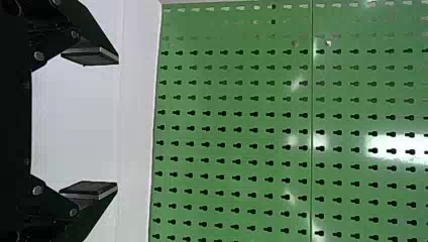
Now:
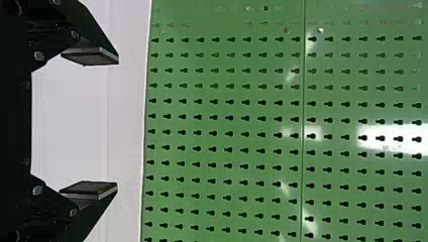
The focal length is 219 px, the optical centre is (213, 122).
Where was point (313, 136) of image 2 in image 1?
[322, 148]
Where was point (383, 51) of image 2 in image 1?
[392, 64]
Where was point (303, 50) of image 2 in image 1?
[311, 63]
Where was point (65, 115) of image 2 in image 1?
[78, 129]
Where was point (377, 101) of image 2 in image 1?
[387, 113]
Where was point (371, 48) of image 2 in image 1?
[380, 61]
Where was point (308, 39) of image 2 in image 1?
[316, 52]
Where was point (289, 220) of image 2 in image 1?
[298, 234]
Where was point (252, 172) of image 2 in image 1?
[261, 185]
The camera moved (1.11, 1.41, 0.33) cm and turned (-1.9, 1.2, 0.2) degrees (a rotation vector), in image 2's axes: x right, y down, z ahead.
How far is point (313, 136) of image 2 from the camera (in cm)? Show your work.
Match in image 1: (322, 148)
Lens distortion: small
Without the rotation = (322, 148) rotated by (1.9, -1.2, -0.2) degrees = (316, 140)
Disparity in y = 140 - 136 = 4 px, too small to triangulate
Estimated depth ≈ 66.7 cm
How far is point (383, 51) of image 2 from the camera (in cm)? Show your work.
Match in image 1: (392, 64)
Lens distortion: small
Without the rotation = (392, 64) rotated by (1.9, -1.2, -0.2) degrees = (386, 57)
Disparity in y = 57 - 51 = 6 px, too small to triangulate
Estimated depth ≈ 65.0 cm
